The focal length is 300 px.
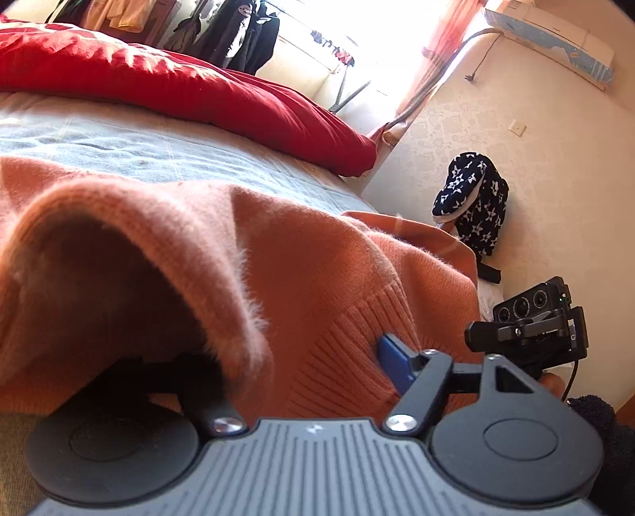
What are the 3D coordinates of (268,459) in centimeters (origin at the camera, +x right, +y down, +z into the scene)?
(-0.9, 3.7, 4.8)

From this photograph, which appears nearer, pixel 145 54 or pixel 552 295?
pixel 552 295

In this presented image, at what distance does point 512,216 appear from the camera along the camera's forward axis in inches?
51.55

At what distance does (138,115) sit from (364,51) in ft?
6.909

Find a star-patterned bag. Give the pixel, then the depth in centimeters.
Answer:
[472, 203], 111.7 centimeters

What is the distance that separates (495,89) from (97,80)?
1.939m

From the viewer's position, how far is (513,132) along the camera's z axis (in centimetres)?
127.5

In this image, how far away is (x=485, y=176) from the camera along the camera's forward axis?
1.074 metres

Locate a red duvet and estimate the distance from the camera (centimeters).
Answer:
(179, 87), 42.6 centimeters

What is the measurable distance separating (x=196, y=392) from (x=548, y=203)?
1704 millimetres

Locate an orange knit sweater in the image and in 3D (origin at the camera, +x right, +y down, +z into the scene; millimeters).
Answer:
[206,254], at (-28, -4, 74)

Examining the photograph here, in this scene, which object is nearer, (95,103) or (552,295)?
(552,295)

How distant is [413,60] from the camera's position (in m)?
1.563

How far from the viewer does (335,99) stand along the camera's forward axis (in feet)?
7.503

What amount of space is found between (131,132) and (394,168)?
5.810 ft

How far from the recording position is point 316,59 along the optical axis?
7.197ft

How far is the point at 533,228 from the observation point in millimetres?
1228

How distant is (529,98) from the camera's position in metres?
1.170

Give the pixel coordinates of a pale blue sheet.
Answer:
(139,143)

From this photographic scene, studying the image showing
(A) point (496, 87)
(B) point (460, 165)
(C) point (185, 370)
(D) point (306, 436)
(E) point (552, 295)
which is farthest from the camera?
(A) point (496, 87)

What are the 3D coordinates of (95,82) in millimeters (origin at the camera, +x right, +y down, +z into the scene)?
(-362, -307, 312)
